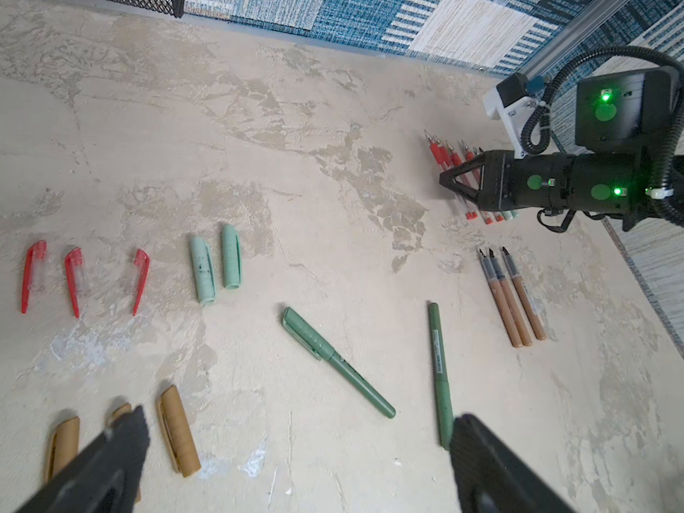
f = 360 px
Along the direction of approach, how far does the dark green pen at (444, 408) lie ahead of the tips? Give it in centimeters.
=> 18.3
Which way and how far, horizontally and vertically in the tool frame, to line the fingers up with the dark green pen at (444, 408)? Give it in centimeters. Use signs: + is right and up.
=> [+15.0, -22.4]
